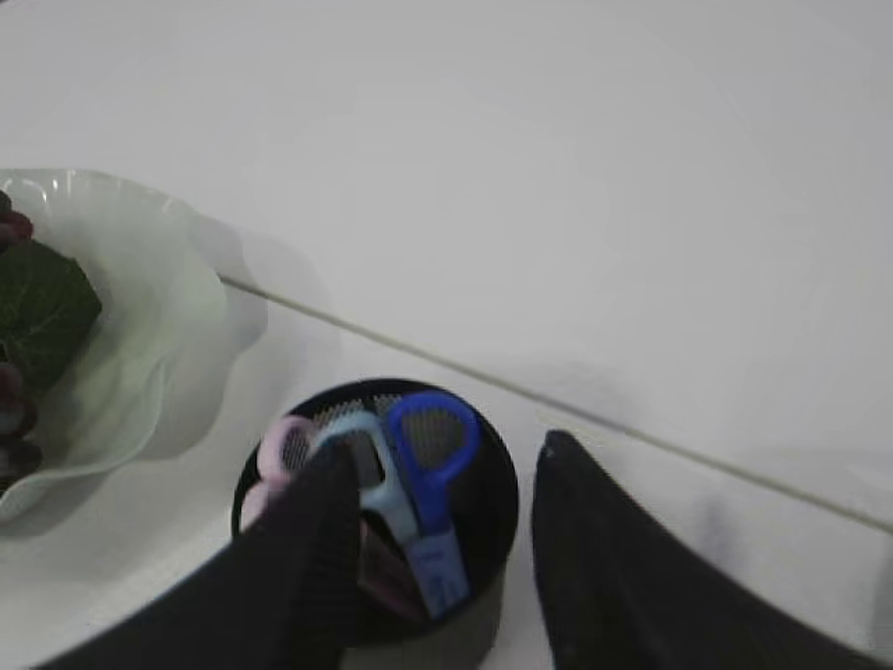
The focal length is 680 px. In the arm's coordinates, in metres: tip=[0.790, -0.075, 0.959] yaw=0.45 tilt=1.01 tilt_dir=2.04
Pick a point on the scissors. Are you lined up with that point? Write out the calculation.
Scissors: at (420, 480)
Going straight down, the gripper lands at: (448, 571)
Offset right in the picture ≈ -0.007 m
Offset up in the picture ≈ 0.022 m
Picture right, in the arm's axes = (cos(yaw), sin(yaw)) = (cos(0.45), sin(0.45)) = (0.900, 0.435)
Picture up, in the arm's axes = (-sin(yaw), cos(yaw)) = (-0.435, 0.900)
Move = offset right × picture right + offset up × picture up = -0.007 × (0.900, 0.435) + 0.022 × (-0.435, 0.900) = (-0.016, 0.017) m
New position = tip + move = (0.790, -0.075) + (-0.016, 0.017) = (0.774, -0.058) m
Distance to move = √((-0.016)² + 0.017²) = 0.023 m
Lined up (within 0.02 m)? 0.023 ≥ 0.02, so no
